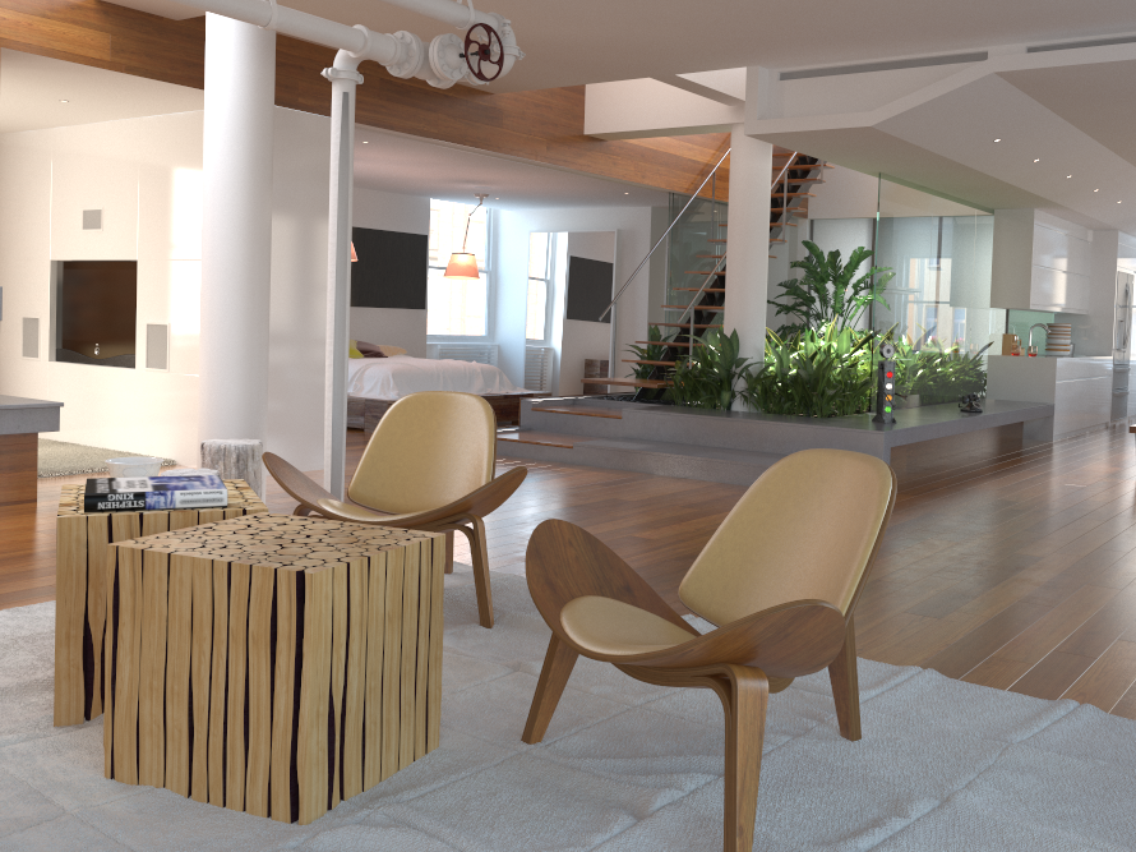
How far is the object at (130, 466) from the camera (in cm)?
319.5
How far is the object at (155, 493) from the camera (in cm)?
299.6
